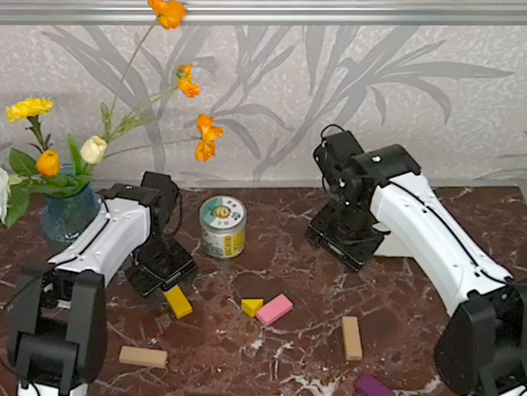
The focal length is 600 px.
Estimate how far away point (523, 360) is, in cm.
64.3
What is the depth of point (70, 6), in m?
0.96
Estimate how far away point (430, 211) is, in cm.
68.3
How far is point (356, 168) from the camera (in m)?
0.74
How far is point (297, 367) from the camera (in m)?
0.98
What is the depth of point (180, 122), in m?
1.15
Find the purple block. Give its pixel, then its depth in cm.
(378, 389), 94.8 cm
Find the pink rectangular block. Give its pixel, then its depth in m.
(274, 310), 1.036 m
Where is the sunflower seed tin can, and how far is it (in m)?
(224, 217), 1.070 m
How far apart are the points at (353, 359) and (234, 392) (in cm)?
20.4
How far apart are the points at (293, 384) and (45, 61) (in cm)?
69.8
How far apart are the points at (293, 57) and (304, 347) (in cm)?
50.6
